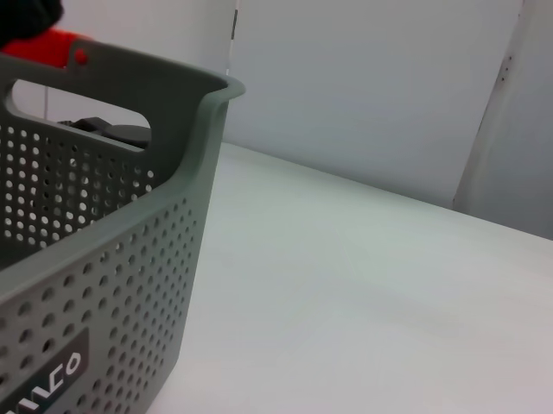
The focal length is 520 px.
Need depth of the spot at pixel 519,352 from the camera. Use centimetres. Tell me briefly.
Around 45.1 cm.
Estimate depth: the spot at pixel 194,122. Use centimetres. Tell me briefly.
It's roughly 24.5 cm from the lens.
What is the distance between the spot at pixel 194,122 and the spot at pixel 135,56, measured point to point (centimetres)? Tell me briefly.
~10.7 cm
